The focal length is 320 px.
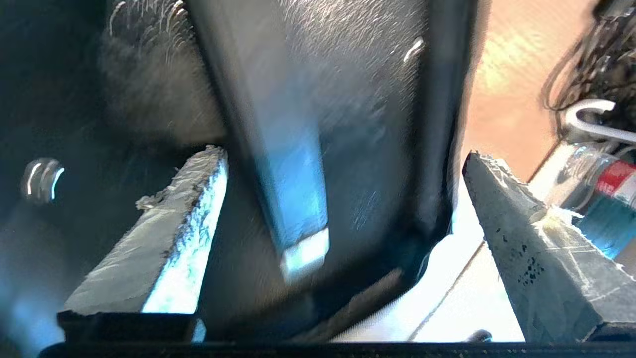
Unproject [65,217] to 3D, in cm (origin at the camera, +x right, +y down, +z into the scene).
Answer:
(-18.5, 2.5, 23.2)

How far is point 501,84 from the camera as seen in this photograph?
0.41m

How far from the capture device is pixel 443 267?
63.5 cm

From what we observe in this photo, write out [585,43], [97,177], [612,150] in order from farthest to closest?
[612,150] → [585,43] → [97,177]

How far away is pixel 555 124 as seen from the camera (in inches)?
20.67

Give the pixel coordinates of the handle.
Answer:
[293,199]

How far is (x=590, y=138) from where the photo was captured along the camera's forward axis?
1.886ft

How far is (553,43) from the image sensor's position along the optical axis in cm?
41.7

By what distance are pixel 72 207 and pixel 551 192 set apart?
0.80 metres

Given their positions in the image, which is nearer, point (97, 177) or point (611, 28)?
point (97, 177)

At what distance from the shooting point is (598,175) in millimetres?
592

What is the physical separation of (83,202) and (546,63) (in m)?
0.55

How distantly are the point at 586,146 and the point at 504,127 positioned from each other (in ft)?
0.88

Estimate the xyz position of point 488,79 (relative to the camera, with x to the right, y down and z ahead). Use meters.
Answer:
(0.215, -0.130, 0.401)

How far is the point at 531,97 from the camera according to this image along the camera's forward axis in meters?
0.46

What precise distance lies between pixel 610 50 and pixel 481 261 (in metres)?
0.43

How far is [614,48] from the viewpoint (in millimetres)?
477

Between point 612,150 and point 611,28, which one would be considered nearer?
point 611,28
